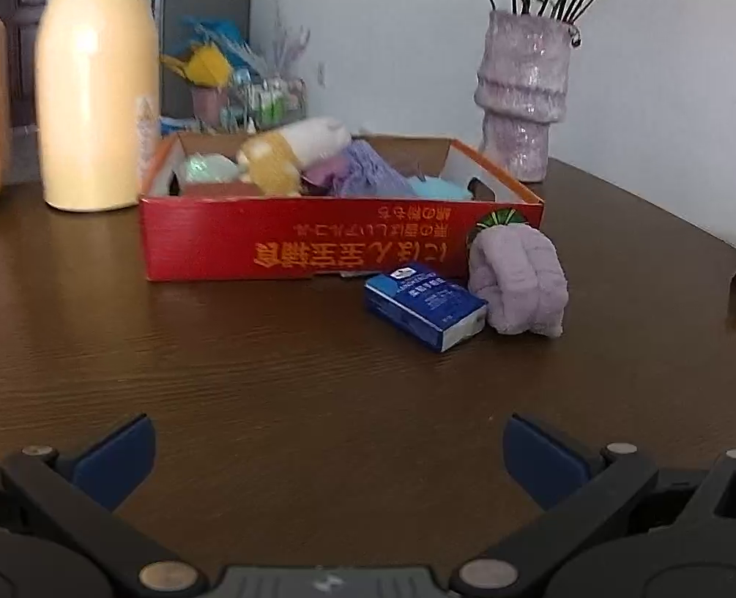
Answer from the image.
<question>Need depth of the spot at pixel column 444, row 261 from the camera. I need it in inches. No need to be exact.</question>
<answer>18 in.</answer>
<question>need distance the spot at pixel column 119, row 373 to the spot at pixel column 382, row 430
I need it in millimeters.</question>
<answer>161 mm.</answer>
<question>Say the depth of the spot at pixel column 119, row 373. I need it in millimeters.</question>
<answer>307 mm.</answer>
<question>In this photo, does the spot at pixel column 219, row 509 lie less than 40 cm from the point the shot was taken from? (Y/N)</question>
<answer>Y.</answer>
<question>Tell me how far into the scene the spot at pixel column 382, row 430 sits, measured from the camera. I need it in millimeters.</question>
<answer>292 mm.</answer>
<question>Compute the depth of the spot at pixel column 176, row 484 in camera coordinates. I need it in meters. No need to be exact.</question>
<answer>0.24 m.</answer>
